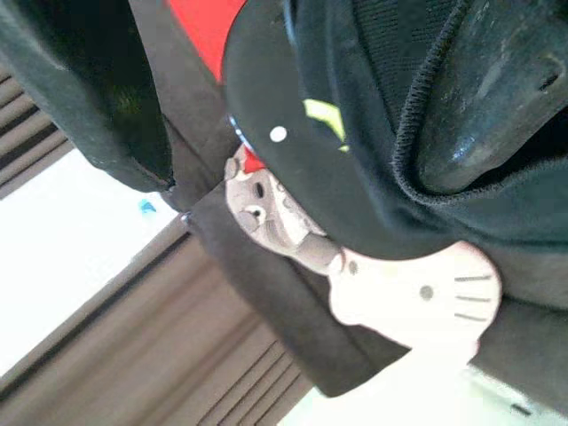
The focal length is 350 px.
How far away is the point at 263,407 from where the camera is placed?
1.329 metres

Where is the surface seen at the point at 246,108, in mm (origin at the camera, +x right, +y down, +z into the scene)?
(-52, -151, 492)

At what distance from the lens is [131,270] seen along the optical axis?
1.258 m

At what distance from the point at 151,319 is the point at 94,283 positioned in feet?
0.771

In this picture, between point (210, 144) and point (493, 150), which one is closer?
point (493, 150)

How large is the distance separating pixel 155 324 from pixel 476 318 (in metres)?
1.036

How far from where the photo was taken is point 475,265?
0.740 metres

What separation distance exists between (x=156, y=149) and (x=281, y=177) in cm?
44.0

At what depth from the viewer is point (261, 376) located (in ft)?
4.425

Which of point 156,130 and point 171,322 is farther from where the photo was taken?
point 171,322

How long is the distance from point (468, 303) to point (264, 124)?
1.963ft

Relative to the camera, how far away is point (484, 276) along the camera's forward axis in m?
0.738

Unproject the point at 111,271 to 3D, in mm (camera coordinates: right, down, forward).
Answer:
(-616, 192, 1263)

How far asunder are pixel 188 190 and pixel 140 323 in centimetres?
53.7

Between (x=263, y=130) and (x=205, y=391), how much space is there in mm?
1149

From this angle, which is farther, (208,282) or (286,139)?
(208,282)

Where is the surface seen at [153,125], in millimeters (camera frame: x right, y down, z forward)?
(-30, -21, 81)

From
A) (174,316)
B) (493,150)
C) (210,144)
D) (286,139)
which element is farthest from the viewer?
(174,316)

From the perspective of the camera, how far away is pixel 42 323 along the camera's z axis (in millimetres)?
1212

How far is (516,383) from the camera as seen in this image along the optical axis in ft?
2.753

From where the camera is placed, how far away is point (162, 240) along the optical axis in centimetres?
129.2

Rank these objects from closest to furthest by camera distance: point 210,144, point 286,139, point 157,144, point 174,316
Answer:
point 157,144, point 286,139, point 210,144, point 174,316

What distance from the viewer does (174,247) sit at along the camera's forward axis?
51.99 inches
